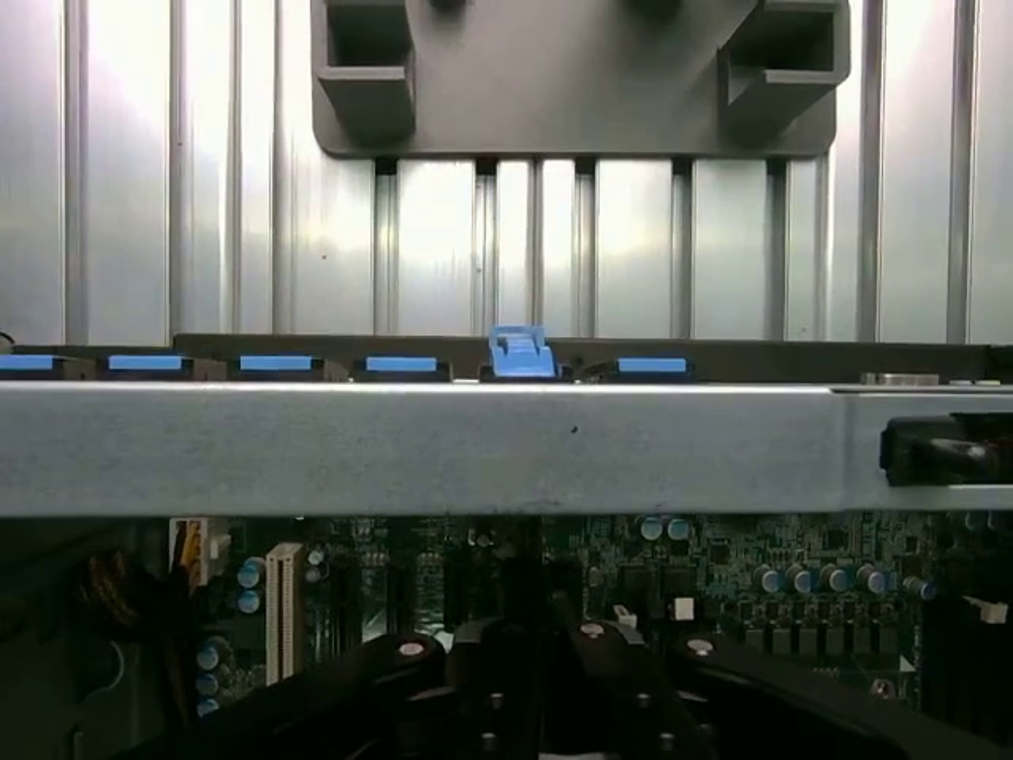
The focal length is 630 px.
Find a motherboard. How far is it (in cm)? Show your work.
Location: (825, 592)
Opposite edges: (201, 616), (921, 609)
Span in pixels = sqrt((921 - 201)^2 + (616 - 609)^2) = 720 px
Physical span ≈ 27.2 cm
Depth = focal length * physical span / span in pixels = 630 * 27.2 / 720 = 23.8 cm
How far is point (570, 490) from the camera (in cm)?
8.0
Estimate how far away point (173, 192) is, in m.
0.24
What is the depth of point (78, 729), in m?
0.17
